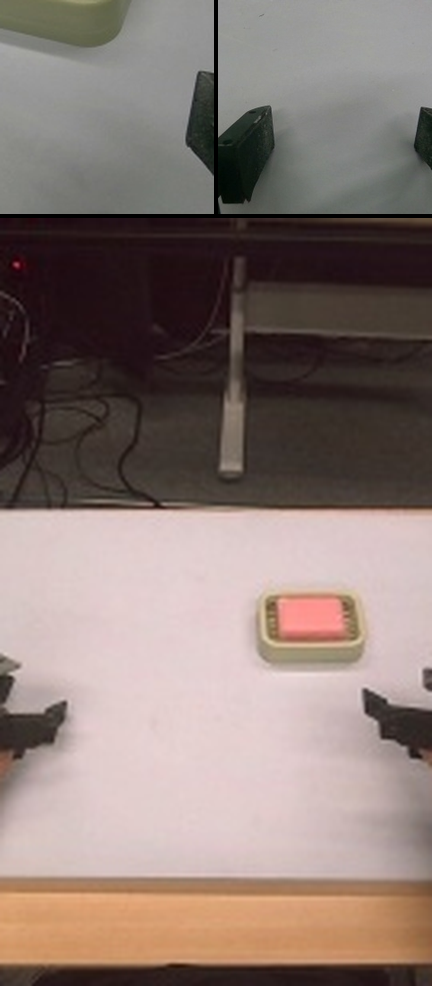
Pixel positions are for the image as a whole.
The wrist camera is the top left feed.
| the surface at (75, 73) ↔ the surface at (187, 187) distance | 81 millimetres |
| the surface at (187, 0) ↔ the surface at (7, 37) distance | 116 millimetres |
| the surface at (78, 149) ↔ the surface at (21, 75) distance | 56 millimetres |
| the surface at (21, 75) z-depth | 193 millimetres |
